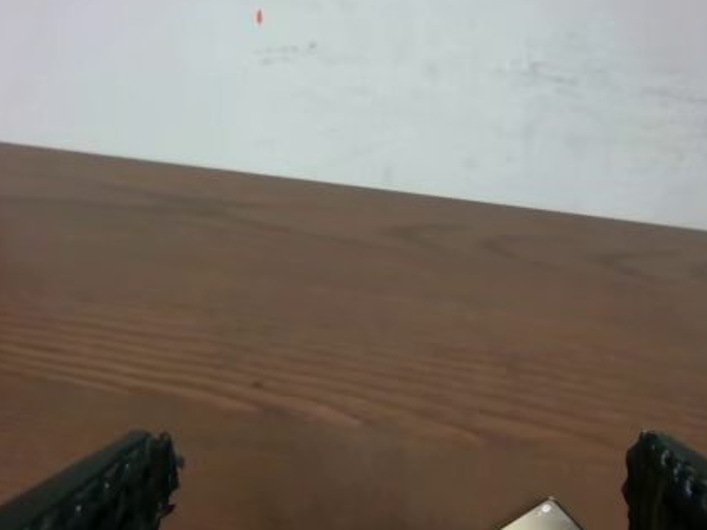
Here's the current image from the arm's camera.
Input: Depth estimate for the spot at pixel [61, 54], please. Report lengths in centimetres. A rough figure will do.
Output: 60 cm
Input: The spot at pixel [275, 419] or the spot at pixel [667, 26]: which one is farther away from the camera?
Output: the spot at pixel [667, 26]
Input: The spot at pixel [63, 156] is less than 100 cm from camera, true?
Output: yep
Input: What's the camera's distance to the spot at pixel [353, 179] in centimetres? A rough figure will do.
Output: 62 cm
